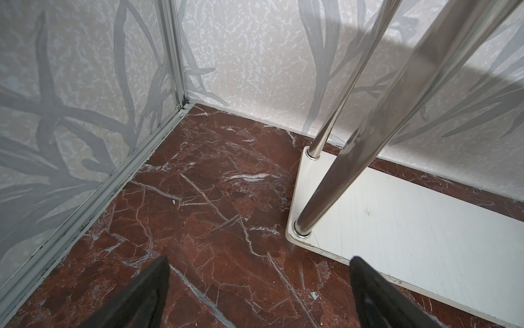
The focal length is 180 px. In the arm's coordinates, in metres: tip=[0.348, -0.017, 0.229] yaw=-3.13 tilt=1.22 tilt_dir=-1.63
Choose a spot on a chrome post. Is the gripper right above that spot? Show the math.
Chrome post: pixel (468, 19)
Going straight down, the gripper lands at: (230, 318)
Offset right in the picture: about 0.079 m
Offset up in the picture: about 0.074 m
Picture right, in the arm's axes = (cos(yaw), sin(yaw)) = (cos(-3.13), sin(-3.13)) = (-1.000, -0.012)
Picture up, in the arm's axes = (-sin(yaw), cos(yaw)) = (0.012, -1.000)
Move = offset right * picture right + offset up * picture up = 0.079 * (-1.000, -0.012) + 0.074 * (0.012, -1.000) = (-0.078, -0.075) m
New position = tip + move = (0.348, -0.017) + (-0.078, -0.075) = (0.270, -0.092) m
Length of the move = sqrt((-0.078)^2 + (-0.075)^2) = 0.108 m
Lined up (within 0.02 m)? 0.108 >= 0.02, so no
